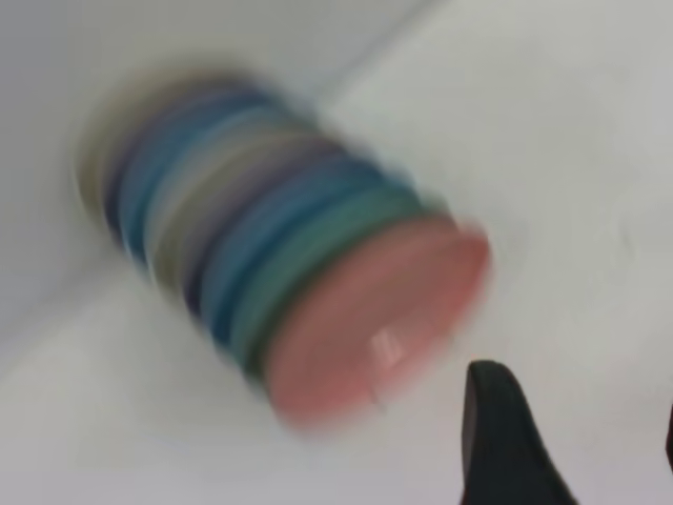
(1) Locate the pale table with one point. Write "not visible" for anything that's not in the picture.
Solution: <547, 138>
(2) The point at <22, 331> to the point at <521, 124>, how far? In cm, please. Digits only.
Solution: 51.9
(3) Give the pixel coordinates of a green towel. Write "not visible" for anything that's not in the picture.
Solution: not visible
